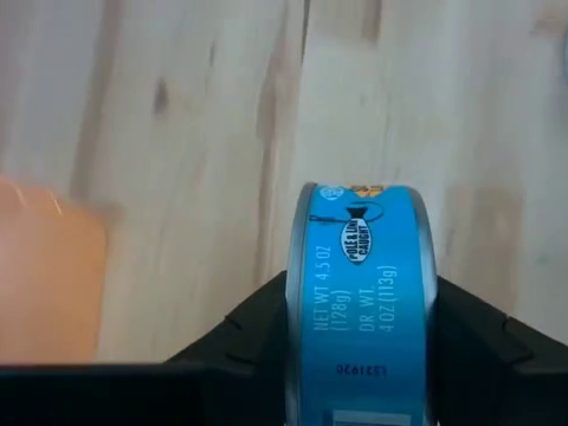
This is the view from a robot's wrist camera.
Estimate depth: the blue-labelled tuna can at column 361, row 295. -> approx. 8.3 cm
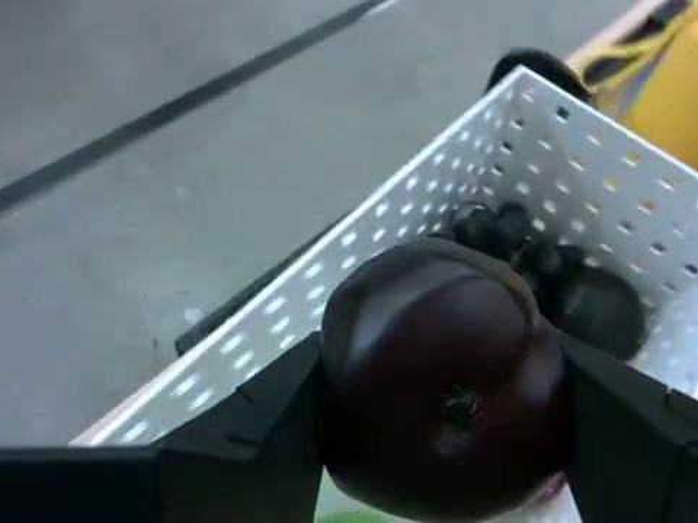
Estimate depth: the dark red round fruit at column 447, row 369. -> approx. 7.7 cm
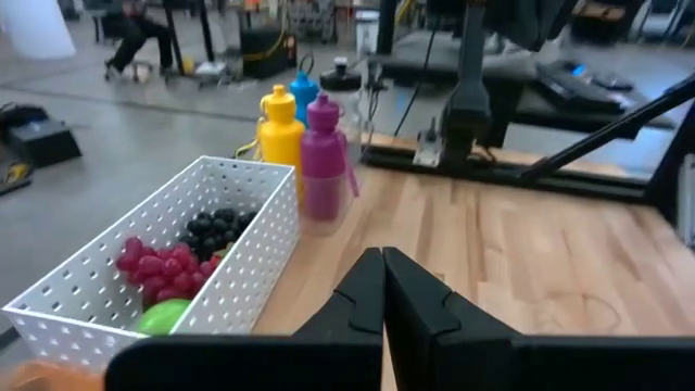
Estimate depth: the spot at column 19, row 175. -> approx. 232.4 cm
